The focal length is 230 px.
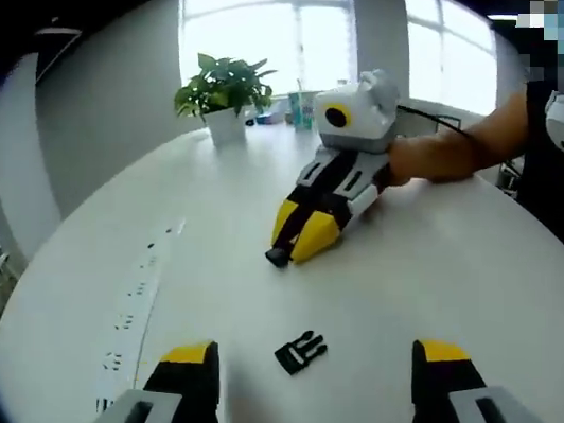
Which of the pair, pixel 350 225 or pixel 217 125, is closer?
pixel 350 225

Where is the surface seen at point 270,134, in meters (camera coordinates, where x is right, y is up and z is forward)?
(-0.047, 0.290, 0.808)

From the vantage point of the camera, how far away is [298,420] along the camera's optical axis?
8.3 centimetres

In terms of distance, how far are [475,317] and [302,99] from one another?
78.4cm

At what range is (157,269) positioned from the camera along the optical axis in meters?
0.21

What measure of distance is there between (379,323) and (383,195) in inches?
8.05

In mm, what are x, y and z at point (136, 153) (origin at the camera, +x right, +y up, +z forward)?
(-1598, 679, 2021)

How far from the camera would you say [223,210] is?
0.31 metres

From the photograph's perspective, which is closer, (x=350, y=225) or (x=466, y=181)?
(x=350, y=225)

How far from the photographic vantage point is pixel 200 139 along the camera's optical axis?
99.6cm

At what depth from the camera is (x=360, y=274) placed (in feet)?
0.58

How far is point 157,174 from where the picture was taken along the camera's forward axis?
567 mm

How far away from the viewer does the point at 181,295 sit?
181 mm

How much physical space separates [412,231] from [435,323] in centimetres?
11.9

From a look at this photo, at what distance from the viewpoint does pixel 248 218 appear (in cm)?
27.8

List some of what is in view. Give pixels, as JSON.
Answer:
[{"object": "white table", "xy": [512, 280]}]

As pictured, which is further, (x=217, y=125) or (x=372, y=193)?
(x=217, y=125)

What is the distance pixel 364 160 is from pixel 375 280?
0.383 feet
